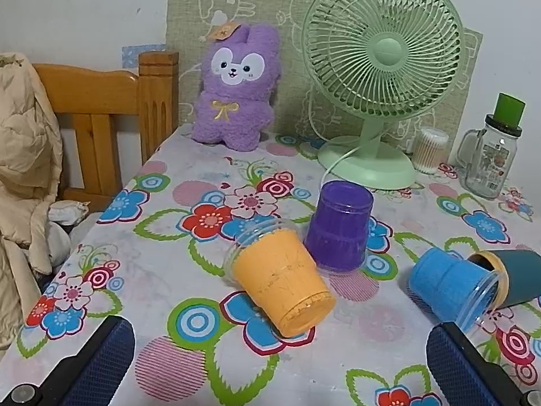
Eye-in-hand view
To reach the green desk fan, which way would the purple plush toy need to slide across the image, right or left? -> right
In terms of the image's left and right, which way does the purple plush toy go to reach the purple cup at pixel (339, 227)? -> right
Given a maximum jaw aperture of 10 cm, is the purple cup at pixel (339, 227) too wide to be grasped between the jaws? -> No
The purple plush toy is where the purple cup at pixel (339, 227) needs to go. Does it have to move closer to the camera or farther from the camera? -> farther
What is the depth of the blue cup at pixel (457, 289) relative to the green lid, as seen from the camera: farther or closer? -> closer
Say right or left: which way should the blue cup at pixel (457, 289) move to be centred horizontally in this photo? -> left
